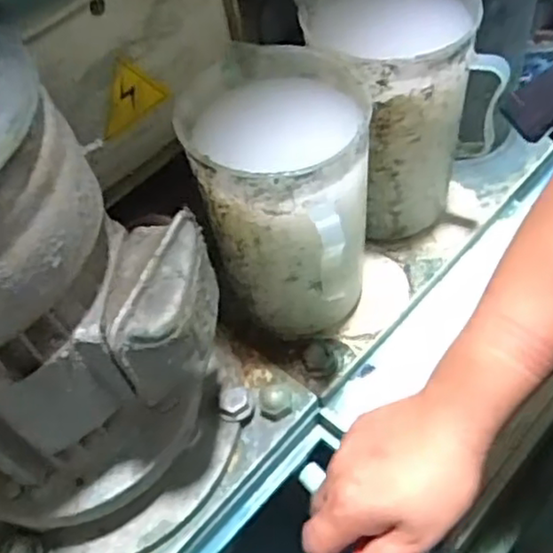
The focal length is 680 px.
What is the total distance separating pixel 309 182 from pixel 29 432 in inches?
8.75

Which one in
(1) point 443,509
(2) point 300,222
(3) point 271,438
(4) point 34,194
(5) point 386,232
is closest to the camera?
(4) point 34,194

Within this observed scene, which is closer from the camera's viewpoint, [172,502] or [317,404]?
[172,502]

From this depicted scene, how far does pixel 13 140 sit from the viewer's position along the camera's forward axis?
292 mm

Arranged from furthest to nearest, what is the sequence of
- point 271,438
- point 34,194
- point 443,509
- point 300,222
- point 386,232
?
point 386,232, point 271,438, point 300,222, point 443,509, point 34,194

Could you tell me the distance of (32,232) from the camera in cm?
31.4

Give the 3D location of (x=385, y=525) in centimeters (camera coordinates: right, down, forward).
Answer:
(6.4, 14.7, 39.2)

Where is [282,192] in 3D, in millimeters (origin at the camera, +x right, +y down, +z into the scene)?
(4, -53, 426)

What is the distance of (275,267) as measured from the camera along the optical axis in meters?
0.49

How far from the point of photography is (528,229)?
0.38 m

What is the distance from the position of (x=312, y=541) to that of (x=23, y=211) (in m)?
0.26

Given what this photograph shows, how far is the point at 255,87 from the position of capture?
0.51 m

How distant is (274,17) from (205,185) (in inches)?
12.16

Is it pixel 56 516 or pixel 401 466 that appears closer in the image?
pixel 401 466

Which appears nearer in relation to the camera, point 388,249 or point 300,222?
point 300,222

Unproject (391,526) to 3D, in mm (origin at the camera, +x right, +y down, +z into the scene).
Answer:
(68, 147, 392)

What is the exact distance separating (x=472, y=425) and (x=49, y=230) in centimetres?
24.8

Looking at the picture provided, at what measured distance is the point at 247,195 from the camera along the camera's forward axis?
17.01 inches

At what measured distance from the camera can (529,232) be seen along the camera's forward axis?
1.250 ft

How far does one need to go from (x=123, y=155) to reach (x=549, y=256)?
372 millimetres

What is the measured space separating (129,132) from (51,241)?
27.1 centimetres

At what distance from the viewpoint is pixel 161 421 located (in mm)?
490

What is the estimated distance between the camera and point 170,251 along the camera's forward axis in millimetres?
400
